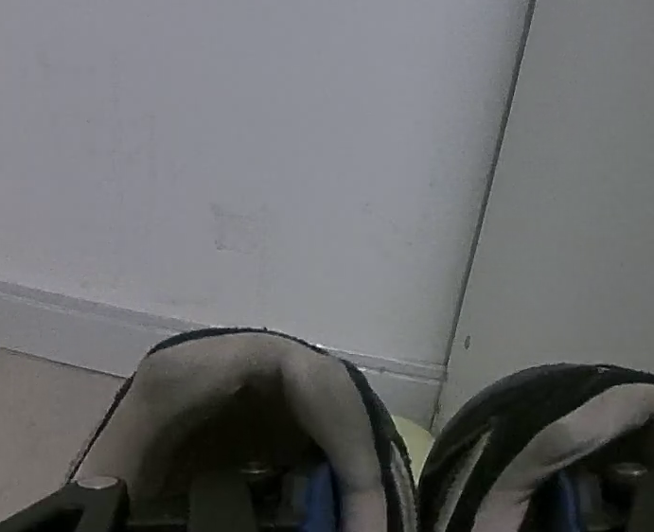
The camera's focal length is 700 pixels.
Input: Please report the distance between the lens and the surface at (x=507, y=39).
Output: 59.6 cm
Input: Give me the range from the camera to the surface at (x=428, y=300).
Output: 65.8 cm
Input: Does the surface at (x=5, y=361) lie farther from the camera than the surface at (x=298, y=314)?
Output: nope
